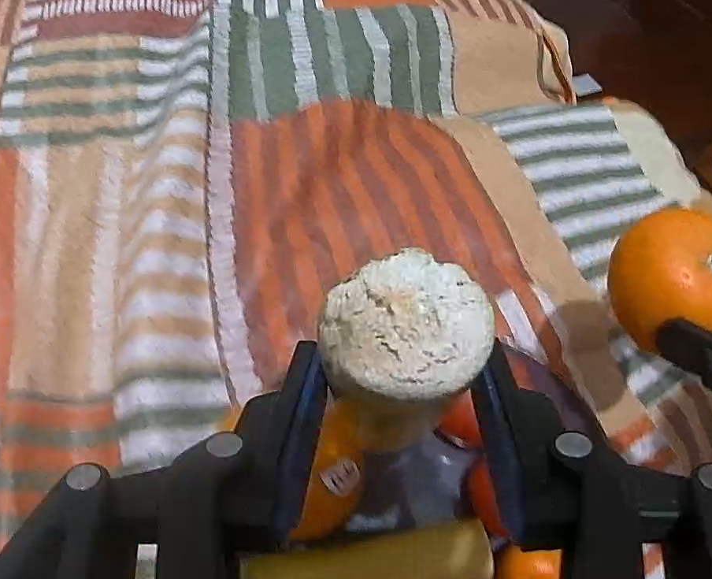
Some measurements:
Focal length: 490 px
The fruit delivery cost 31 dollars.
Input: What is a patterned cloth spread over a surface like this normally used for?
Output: Covering and protecting the surface
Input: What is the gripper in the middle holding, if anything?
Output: A pale item with a rough, cracked whitish top
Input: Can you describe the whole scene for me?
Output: A black gripper is at work over a surface covered with a striped patchwork cloth in orange, green, tan and white. Below it is a dark dish with round orange and red items that look like fruit or vegetables. Another dark gripper tip is by a round orange item at the right edge.
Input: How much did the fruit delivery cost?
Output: 31 dollars
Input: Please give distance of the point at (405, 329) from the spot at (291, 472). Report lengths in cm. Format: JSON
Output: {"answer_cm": 3.8}
